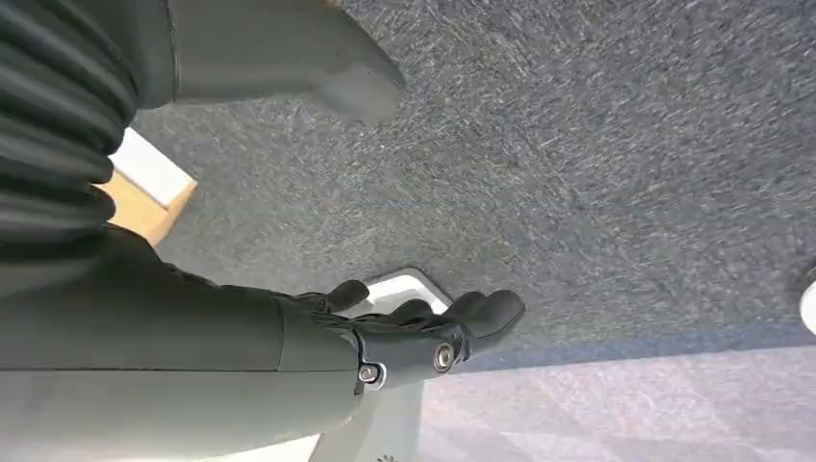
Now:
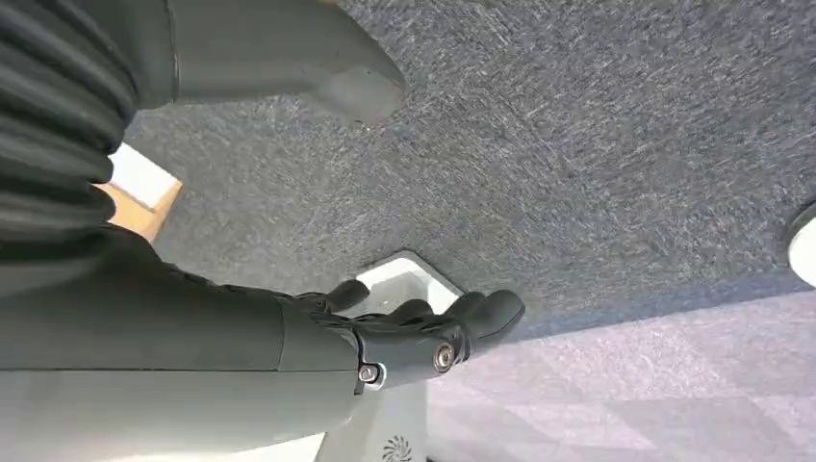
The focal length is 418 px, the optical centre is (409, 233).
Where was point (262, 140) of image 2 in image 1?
[278, 148]
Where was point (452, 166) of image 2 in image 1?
[463, 189]
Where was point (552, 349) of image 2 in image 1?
[552, 379]
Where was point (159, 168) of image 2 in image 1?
[176, 167]
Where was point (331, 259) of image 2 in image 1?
[337, 269]
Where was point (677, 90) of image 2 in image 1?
[694, 133]
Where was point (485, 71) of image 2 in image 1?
[502, 99]
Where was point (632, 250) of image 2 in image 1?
[639, 288]
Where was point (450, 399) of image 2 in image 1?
[445, 420]
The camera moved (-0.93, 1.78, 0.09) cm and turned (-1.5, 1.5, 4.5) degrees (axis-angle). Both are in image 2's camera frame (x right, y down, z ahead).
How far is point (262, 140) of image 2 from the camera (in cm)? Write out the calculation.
In image 1: (278, 148)
Lens distortion: small
Corrected for the turn = (278, 148) rotated by (1.5, -1.5, -4.5) degrees = (258, 147)
Disparity in y = 147 - 140 = 7 px, too small to triangulate
Depth by eye: about 107.6 cm
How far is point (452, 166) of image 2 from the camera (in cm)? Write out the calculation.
In image 1: (463, 189)
Lens distortion: small
Corrected for the turn = (463, 189) rotated by (1.5, -1.5, -4.5) degrees = (448, 174)
Disparity in y = 174 - 166 = 8 px, too small to triangulate
Depth by eye: about 93.8 cm
